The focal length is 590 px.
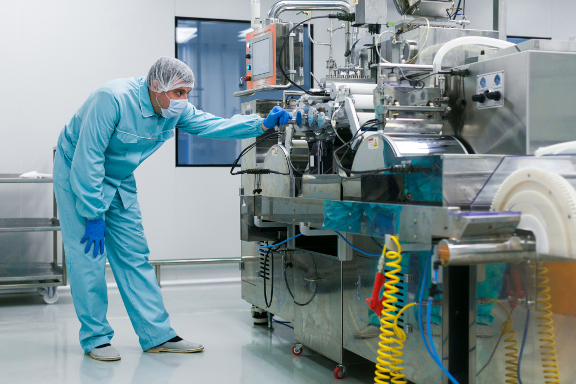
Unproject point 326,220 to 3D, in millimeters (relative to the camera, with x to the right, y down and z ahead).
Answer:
(131, 98, 2020)

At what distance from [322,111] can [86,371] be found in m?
1.48

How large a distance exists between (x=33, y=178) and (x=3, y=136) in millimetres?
654

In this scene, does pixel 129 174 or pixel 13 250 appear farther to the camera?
pixel 13 250

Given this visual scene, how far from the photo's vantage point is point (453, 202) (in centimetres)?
154

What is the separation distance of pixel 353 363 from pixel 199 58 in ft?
10.7

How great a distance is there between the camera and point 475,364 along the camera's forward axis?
1.61 meters

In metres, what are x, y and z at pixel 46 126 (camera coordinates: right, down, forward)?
(-1.78, -0.48, 4.37)

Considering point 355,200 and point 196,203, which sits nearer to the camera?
point 355,200

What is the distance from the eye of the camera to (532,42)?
1.74m

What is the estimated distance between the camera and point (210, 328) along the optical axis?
326 cm

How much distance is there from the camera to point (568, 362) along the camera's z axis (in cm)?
149

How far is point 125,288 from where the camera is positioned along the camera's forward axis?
275 cm

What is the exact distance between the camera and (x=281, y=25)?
118 inches

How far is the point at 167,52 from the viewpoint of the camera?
184 inches

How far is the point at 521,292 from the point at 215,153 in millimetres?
3686

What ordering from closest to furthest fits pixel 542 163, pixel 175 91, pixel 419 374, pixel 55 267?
pixel 542 163 < pixel 419 374 < pixel 175 91 < pixel 55 267

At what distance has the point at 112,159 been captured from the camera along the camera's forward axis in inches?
105

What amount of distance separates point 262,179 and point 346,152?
2.54 feet

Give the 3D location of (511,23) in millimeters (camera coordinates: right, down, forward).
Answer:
(2034, -1535, 5395)

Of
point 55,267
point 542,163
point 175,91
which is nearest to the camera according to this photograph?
point 542,163

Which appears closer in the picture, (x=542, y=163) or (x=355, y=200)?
(x=542, y=163)

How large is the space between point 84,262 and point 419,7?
182 centimetres
